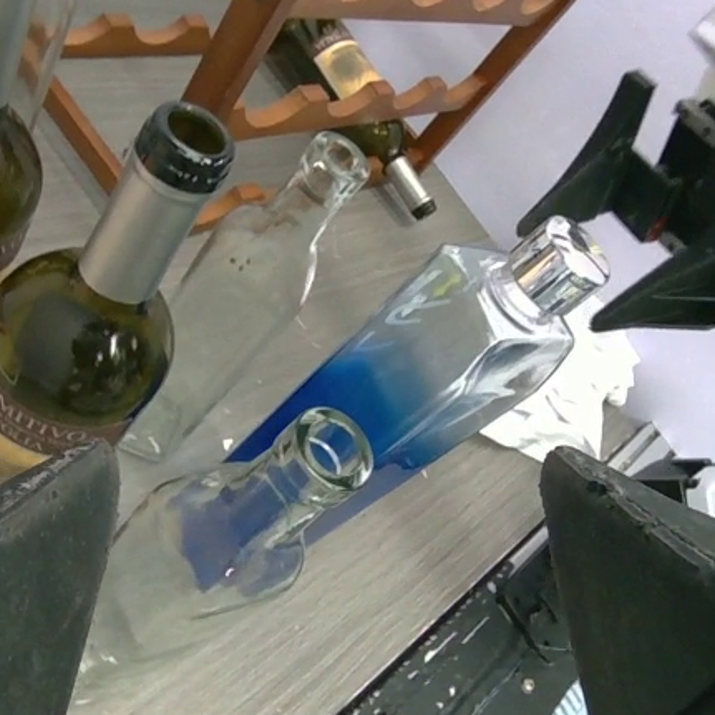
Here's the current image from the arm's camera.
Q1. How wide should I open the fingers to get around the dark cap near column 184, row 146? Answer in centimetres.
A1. About 2.7 cm across.

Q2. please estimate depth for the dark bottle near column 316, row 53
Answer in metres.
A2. Looks like 0.786 m.

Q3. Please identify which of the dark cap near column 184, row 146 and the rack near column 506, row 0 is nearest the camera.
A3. The closer one is the dark cap.

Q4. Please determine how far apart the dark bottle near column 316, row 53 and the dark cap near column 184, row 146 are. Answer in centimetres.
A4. 64.4 cm or so.

